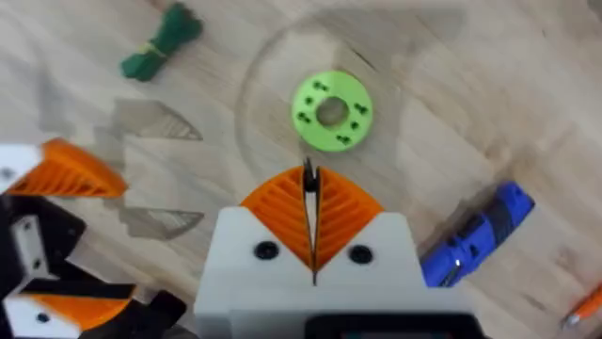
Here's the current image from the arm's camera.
1. Estimate how far from the lens the vegetable at 162,42 is. Report lengths in m. A rough figure will do. Number only.
0.36
2. Is pixel 22,298 nearer to the point the photo was taken from than pixel 306,139?
yes
3. Tell me the distance between the camera and pixel 4,122. Report lengths in m. A rough figure will do. Number only.
0.41
4. Estimate the true distance between the vegetable at 162,42 and pixel 417,160. Report lengths in m. A rough figure will do. Number only.
0.32
5. Pixel 367,108 or pixel 86,179: which one is farther away from the camera?
pixel 367,108
6. If I drew a straight line from pixel 367,108 to pixel 4,122, how long would it be (m)? A rough figure will do. Number only.
0.43
